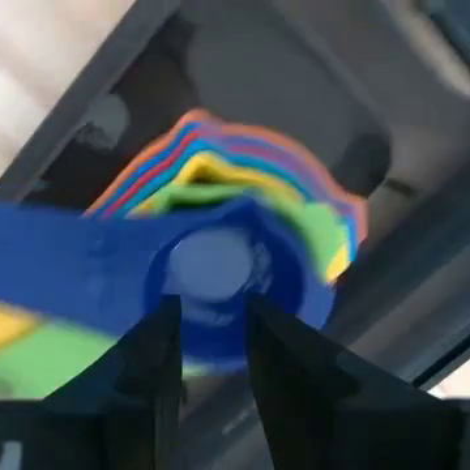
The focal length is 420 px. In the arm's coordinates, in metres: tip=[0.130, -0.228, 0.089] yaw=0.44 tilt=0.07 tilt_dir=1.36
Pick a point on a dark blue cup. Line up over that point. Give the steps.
Dark blue cup: at (156, 266)
Spot straight below the gripper: (207, 275)
Offset right in the image ≈ -0.016 m
Offset up in the image ≈ 0.004 m
Image right, in the arm's axes = (cos(yaw), sin(yaw)) = (cos(0.44), sin(0.44)) = (0.905, 0.426)
Image up, in the arm's axes = (-sin(yaw), cos(yaw)) = (-0.426, 0.905)
Move = offset right × image right + offset up × image up = -0.016 × (0.905, 0.426) + 0.004 × (-0.426, 0.905) = (-0.016, -0.003) m
Goal = tip + move = (0.130, -0.228) + (-0.016, -0.003) = (0.114, -0.231) m
Length of the move = √((-0.016)² + (-0.003)²) = 0.016 m
Already lined up (within 0.02 m)? 0.016 < 0.02, so yes
